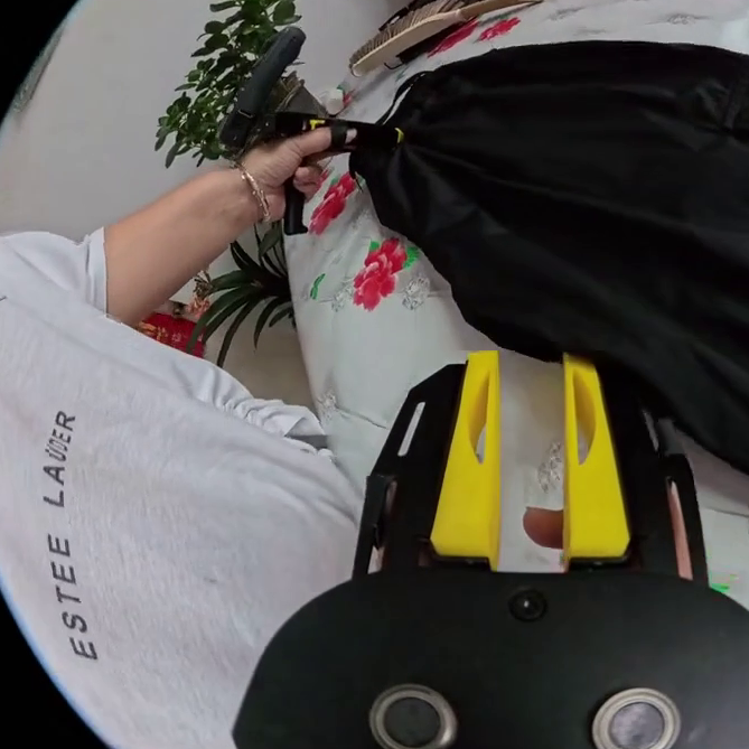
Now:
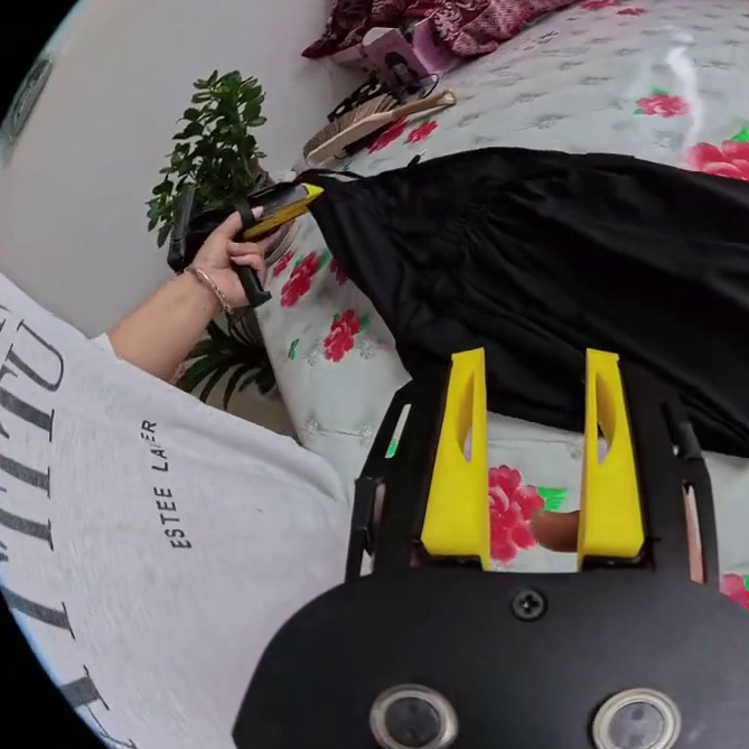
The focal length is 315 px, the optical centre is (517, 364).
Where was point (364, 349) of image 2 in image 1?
[409, 295]
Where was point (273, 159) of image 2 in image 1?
[315, 77]
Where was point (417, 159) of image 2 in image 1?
[494, 51]
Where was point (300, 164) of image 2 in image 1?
[346, 81]
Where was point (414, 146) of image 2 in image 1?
[490, 42]
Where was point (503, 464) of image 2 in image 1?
hidden
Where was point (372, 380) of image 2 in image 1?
[415, 343]
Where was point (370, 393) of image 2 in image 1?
[410, 362]
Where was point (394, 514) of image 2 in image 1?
on the gripper
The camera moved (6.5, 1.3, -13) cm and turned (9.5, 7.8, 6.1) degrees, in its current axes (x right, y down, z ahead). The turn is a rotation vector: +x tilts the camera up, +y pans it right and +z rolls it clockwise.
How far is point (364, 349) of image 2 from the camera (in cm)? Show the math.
Same point in image 1: (409, 295)
Lens distortion: too large to triangulate
Depth by eye ≈ 38.0 cm
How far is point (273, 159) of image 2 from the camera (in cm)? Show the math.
Same point in image 1: (315, 77)
Lens distortion: too large to triangulate
Depth by eye ≈ 76.4 cm
